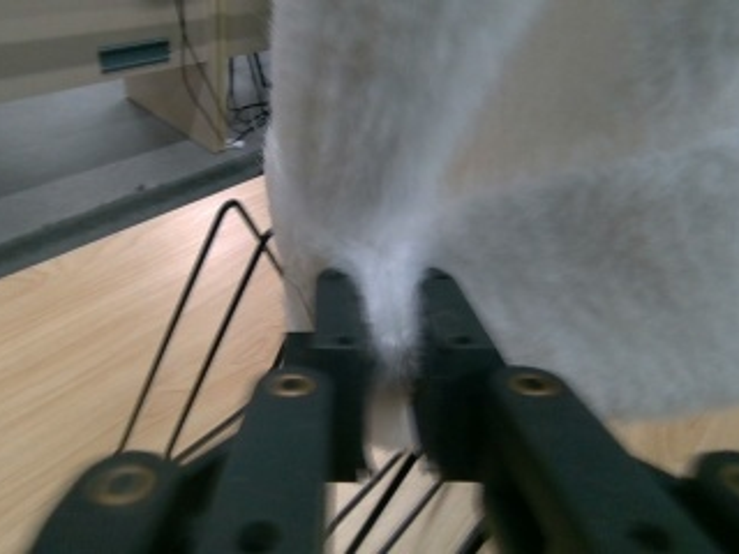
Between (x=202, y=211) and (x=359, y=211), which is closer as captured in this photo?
(x=359, y=211)

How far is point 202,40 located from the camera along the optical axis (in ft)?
4.784

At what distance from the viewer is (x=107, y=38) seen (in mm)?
1251

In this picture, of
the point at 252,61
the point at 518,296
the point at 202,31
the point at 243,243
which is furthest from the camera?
the point at 252,61

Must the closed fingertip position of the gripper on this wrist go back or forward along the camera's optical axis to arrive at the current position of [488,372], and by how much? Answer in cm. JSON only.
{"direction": "back", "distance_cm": 3.9}

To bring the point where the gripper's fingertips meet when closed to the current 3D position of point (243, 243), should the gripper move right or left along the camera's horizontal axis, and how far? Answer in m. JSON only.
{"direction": "left", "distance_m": 0.121}

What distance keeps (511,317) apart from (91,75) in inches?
58.43

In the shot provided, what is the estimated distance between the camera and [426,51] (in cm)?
9.6

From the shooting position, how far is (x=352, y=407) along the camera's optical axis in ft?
0.255

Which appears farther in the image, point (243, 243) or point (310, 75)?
point (243, 243)

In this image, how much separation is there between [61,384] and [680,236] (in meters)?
0.359

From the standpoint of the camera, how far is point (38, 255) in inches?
47.83

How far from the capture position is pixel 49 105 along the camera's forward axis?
5.844 ft

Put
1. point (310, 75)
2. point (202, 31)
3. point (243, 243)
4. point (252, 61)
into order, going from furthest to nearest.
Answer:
point (252, 61) > point (202, 31) > point (243, 243) > point (310, 75)

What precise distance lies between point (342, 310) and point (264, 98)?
7.085 ft

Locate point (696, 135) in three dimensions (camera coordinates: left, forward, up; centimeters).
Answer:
(-6.6, 10.7, 2.9)

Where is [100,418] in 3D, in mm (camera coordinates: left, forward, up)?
(176, 313, -93)

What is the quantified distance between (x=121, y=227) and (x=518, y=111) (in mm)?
1446

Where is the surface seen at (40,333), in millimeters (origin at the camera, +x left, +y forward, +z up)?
(244, 351, -42)

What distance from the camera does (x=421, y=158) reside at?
107 millimetres

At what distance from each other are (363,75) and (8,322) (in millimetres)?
380

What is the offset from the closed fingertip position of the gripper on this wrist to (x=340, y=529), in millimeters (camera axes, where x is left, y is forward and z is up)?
(18, 179, -141)

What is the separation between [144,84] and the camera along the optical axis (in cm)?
184.0

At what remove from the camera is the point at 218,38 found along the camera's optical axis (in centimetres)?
146.9

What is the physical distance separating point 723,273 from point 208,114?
1761 mm

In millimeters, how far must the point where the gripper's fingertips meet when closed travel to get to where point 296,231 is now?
25

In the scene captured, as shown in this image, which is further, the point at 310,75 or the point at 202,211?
the point at 202,211
